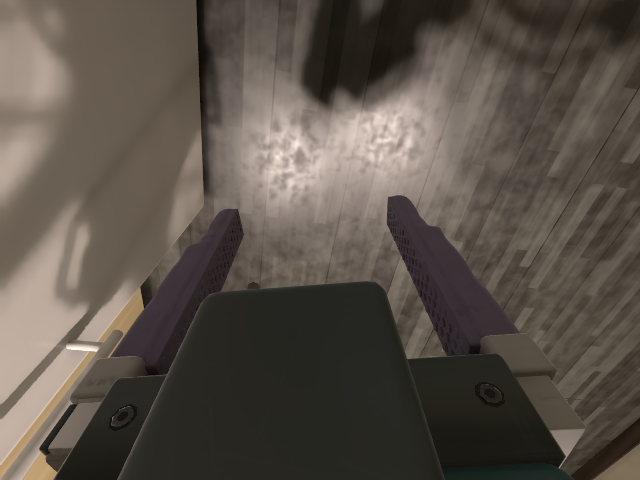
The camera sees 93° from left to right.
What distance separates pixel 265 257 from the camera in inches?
33.77

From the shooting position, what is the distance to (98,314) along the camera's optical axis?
36.1 centimetres

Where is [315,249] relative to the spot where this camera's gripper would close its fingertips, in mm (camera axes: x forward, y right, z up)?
(679, -9, -40)

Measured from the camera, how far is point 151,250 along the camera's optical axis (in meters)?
0.477

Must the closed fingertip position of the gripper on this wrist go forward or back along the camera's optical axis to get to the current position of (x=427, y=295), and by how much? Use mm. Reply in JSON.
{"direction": "back", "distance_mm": 60}

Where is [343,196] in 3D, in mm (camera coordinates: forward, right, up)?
(769, 60, 111)

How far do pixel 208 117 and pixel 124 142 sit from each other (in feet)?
1.104

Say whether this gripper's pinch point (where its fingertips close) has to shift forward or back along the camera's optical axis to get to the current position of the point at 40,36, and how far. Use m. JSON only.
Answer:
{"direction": "forward", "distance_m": 0.071}

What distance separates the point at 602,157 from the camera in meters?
0.730

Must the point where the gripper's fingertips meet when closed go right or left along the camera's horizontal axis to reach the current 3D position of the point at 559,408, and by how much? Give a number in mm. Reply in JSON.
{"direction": "right", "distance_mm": 52}

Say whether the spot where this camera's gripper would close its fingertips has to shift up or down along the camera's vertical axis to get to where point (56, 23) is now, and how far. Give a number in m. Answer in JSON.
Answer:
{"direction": "up", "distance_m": 0.168}

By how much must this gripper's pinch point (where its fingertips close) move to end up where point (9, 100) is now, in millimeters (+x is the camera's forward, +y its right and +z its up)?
(53, -224, 89)

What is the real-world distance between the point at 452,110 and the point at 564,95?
0.792ft

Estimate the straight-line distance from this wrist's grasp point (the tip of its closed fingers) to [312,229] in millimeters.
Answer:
647

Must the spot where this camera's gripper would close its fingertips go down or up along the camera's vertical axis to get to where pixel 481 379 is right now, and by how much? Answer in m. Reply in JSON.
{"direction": "down", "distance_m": 0.040}

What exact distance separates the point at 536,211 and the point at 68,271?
0.970m

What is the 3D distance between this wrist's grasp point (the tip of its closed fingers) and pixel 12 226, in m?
0.247

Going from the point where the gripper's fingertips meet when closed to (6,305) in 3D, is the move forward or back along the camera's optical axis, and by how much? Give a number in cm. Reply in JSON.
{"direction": "forward", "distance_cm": 7.1}

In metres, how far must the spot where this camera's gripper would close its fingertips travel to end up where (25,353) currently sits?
0.293

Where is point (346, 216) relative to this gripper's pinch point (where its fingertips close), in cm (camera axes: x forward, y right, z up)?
(62.9, 7.3, 4.9)
